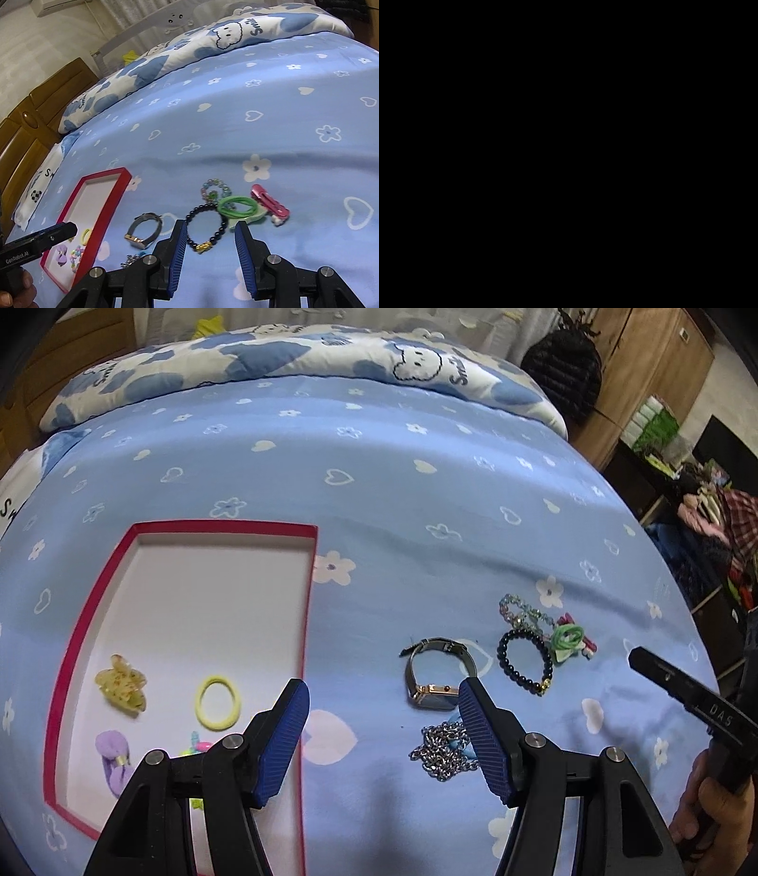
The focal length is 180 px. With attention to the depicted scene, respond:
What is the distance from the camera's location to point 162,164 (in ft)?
1.191

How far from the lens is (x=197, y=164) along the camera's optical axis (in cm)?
31.0

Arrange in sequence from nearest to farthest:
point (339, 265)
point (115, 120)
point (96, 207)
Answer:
point (339, 265), point (96, 207), point (115, 120)

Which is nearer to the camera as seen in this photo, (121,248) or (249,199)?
(249,199)

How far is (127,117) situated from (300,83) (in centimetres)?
62.3

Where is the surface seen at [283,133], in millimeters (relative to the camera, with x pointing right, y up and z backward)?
(153, 38, -271)

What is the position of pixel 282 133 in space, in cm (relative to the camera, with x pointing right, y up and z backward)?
(15.1, 3.8, -27.2)

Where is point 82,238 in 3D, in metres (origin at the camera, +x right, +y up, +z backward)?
(-0.238, -0.172, -0.317)

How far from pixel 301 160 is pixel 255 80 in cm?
31.8

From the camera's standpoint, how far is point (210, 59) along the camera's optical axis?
79.8 cm

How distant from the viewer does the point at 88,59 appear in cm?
167.6

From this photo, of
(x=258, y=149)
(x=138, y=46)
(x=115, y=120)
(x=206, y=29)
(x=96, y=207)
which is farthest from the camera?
(x=138, y=46)

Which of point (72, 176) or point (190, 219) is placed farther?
point (72, 176)

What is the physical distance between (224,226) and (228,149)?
13.8 centimetres

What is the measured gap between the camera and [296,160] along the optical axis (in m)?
0.218

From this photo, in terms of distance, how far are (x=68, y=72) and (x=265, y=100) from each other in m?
1.872

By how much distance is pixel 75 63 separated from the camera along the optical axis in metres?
1.485

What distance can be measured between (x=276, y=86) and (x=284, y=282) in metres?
0.431

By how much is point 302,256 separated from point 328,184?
94 mm

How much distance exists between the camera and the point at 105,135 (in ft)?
2.339

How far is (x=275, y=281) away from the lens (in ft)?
0.186

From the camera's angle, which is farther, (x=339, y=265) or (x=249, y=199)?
(x=249, y=199)

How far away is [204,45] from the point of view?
2.703 ft
